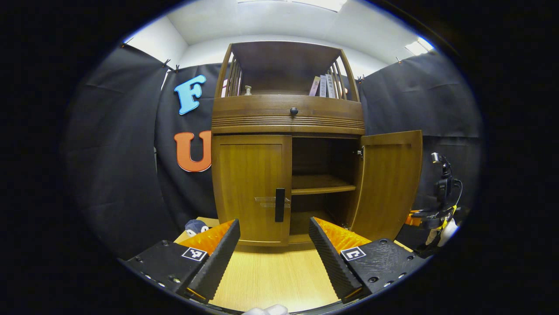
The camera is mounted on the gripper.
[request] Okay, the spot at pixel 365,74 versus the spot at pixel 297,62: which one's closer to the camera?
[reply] The spot at pixel 297,62
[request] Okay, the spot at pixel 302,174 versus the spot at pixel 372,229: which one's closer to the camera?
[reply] The spot at pixel 372,229
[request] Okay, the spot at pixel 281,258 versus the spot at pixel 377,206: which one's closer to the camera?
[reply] The spot at pixel 377,206
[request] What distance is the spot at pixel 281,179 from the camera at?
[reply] 47.1cm
